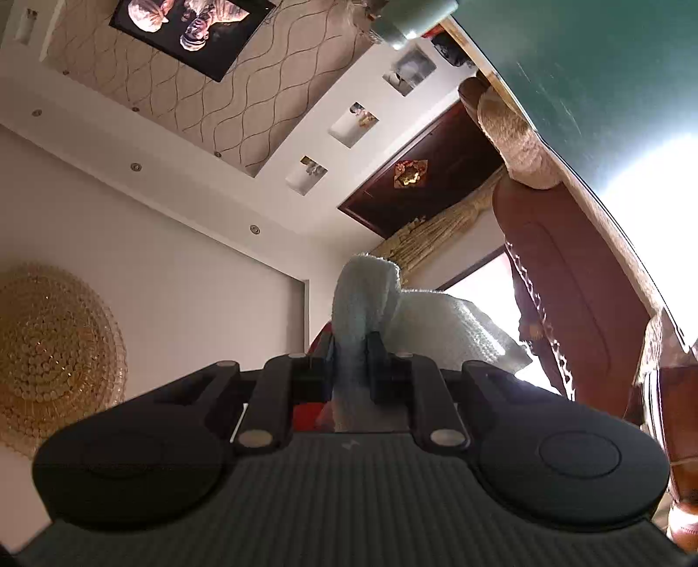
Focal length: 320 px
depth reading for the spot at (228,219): 2.82 metres
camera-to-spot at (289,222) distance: 3.30 metres
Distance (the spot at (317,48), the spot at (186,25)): 1.06 metres
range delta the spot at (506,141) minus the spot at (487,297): -1.32 metres
